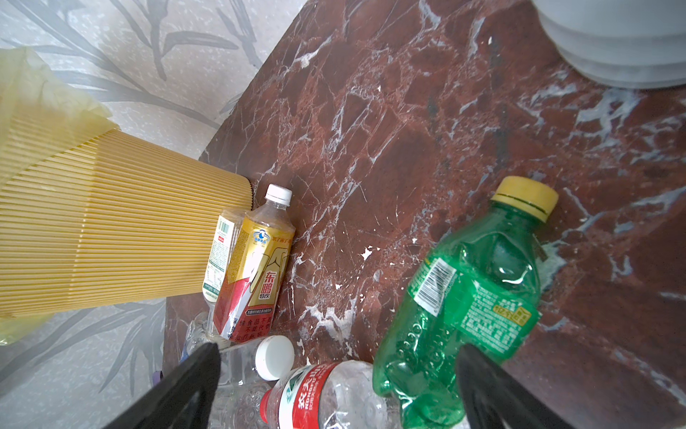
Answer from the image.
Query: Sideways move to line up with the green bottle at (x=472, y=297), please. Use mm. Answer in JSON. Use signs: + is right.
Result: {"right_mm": 87}
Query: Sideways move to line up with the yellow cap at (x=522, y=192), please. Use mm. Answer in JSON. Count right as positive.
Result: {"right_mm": 111}
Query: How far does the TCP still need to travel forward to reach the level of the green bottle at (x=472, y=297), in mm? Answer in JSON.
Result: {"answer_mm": 49}
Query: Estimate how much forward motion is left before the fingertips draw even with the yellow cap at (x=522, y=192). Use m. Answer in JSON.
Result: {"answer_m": 0.068}
